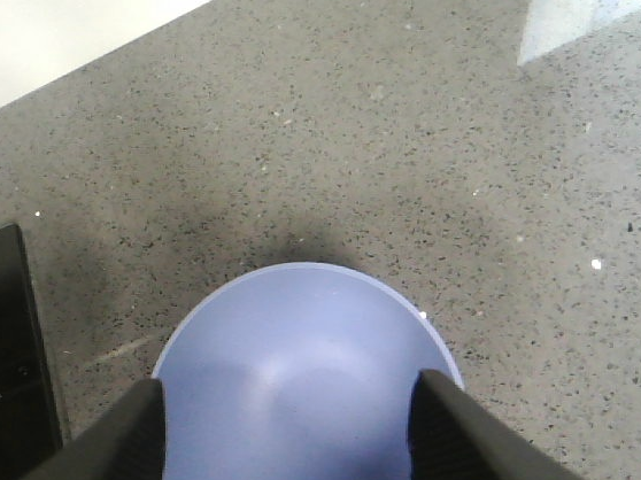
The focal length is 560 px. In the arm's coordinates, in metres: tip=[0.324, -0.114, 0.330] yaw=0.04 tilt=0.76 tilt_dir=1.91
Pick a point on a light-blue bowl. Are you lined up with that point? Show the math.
Light-blue bowl: at (288, 372)
Going straight down, the gripper lands at: (397, 447)
Gap right in the picture ≈ -0.057 m
Gap up in the picture ≈ 0.042 m
Picture right, in the arm's axes = (cos(yaw), sin(yaw)) = (cos(0.04), sin(0.04)) = (0.999, 0.040)
Picture up, in the arm's axes = (-sin(yaw), cos(yaw)) = (-0.040, 0.999)
Move = gap right × picture right + gap up × picture up = -0.057 × (0.999, 0.040) + 0.042 × (-0.040, 0.999) = (-0.059, 0.040) m
New position = tip + move = (0.324, -0.114) + (-0.059, 0.040) = (0.265, -0.074) m
Length of the move = √((-0.059)² + 0.040²) = 0.071 m
Lined up (within 0.02 m)? 0.071 ≥ 0.02, so no
